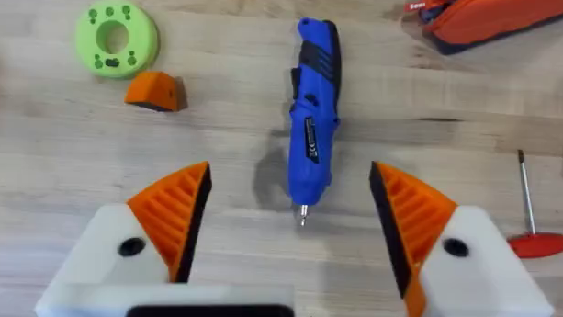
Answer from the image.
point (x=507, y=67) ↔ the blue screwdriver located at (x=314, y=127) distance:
24.1 centimetres.
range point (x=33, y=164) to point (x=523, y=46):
59.5 centimetres.
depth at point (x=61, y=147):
40.8 centimetres.
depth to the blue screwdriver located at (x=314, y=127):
35.4 centimetres.
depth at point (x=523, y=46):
38.1 centimetres.
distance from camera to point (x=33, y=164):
41.0 centimetres.
